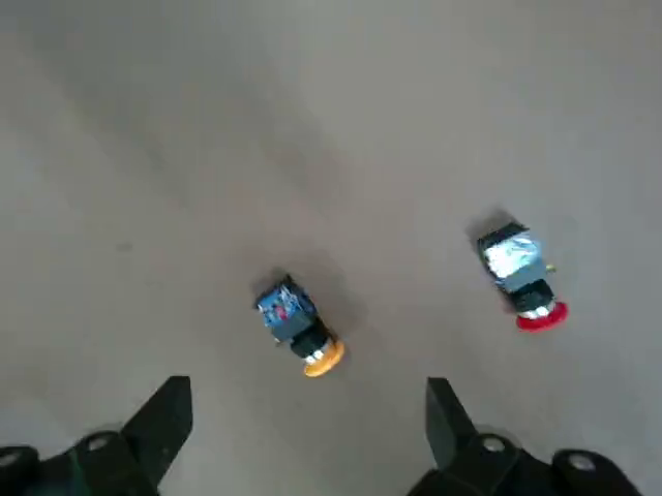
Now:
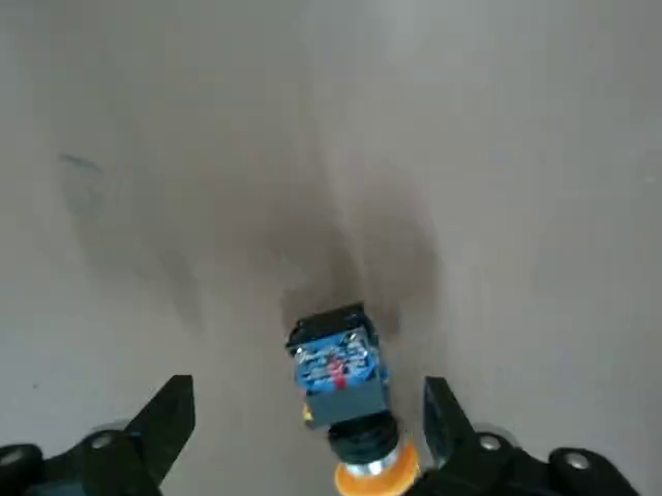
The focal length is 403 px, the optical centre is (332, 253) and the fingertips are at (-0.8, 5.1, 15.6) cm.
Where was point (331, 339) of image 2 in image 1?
[272, 297]
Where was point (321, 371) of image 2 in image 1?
[273, 314]
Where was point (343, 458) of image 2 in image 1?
[301, 355]
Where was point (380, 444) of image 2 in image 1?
[316, 342]
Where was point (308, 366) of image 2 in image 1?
[266, 314]
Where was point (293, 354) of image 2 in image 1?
[257, 309]
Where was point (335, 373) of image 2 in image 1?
[280, 313]
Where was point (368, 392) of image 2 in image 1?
[299, 317]
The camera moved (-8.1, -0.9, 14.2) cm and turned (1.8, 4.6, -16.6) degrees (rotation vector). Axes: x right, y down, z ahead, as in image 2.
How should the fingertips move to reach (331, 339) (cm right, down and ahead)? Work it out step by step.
Match in image 1: (272, 297)
Lens distortion: small
With the camera's turn undone = (272, 297) rotated by (-1.8, -4.6, 16.6) degrees = (226, 286)
Parallax in x = 226 - 331 = -105 px
Pixels from centre = 226 - 332 = -106 px
Depth = (focal length · move right - pixels from centre · move ahead) / parallax = (403 · (-8.1) - (-106) · 14.2) / (-105) = (-3264.3 - (-1505.2)) / (-105) = -1759.1 / (-105) = 16.8 cm
Right of the camera = (x - centre x) · depth / focal length = (331 - 332) · 16.8 / 403 = 0.0 cm
Down from the camera = (y - centre y) · depth / focal length = (339 - 253) · 16.8 / 403 = 3.6 cm
Offset = (right, down, depth) - fingertips = (0.0, 3.6, 16.8) - (-0.8, 5.1, 15.6) = (0.8, -1.5, 1.2) cm
Would the fingertips close on that exact spot? maybe
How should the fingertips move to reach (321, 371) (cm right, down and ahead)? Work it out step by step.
Match in image 1: (273, 314)
Lens distortion: small
With the camera's turn undone = (273, 314) rotated by (-1.8, -4.6, 16.6) degrees = (222, 303)
Parallax in x = 222 - 321 = -99 px
Pixels from centre = 222 - 332 = -110 px
Depth = (focal length · move right - pixels from centre · move ahead) / parallax = (403 · (-8.1) - (-110) · 14.2) / (-99) = (-3264.3 - (-1562)) / (-99) = -1702.3 / (-99) = 17.2 cm
Right of the camera = (x - centre x) · depth / focal length = (321 - 332) · 17.2 / 403 = -0.5 cm
Down from the camera = (y - centre y) · depth / focal length = (371 - 253) · 17.2 / 403 = 5.0 cm
Offset = (right, down, depth) - fingertips = (-0.5, 5.0, 17.2) - (-0.8, 5.1, 15.6) = (0.3, -0.1, 1.6) cm
Would the fingertips close on that exact spot? no
